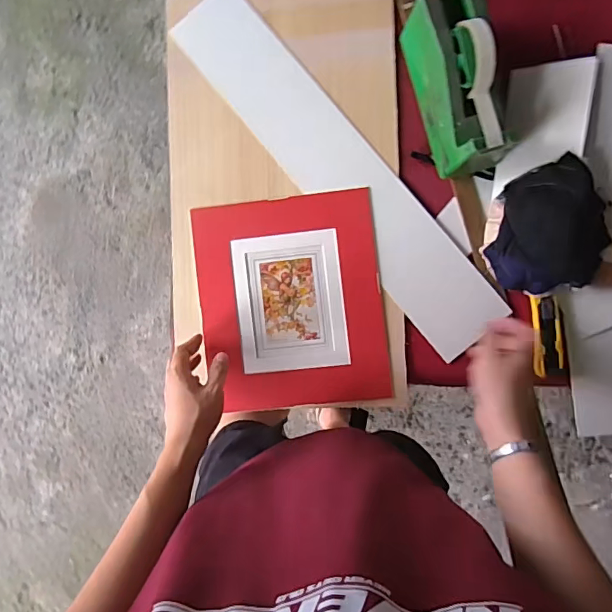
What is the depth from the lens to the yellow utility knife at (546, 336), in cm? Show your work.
Edge pixels: (541, 295), (546, 378)
Real span across the view ≈ 10.7 cm
Span in the image = √((546 - 541)² + (378 - 295)²) = 83 px
Focal length ≈ 480 px
Depth = focal length · real span / span in the image = 480 · 10.7 / 83 = 61.9 cm
